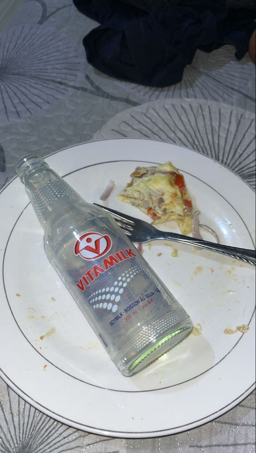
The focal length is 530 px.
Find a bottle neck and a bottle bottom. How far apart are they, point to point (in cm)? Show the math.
Bottle neck: at (45, 188), depth: about 42.0 cm
Bottle bottom: at (151, 344), depth: about 37.7 cm
Gap in the image plane: about 14.1 cm
Depth gap = 42.0 - 37.7 = 4.3 cm
Straight-line distance = sqrt(gap in the image plane^2 + depth gap^2) = sqrt(14.1^2 + 4.3^2) = 14.7 cm
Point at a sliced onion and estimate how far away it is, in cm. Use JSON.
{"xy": [196, 225], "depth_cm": 47.8}
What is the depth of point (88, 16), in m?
0.60
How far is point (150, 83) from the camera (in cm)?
56.6
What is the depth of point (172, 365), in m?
0.41
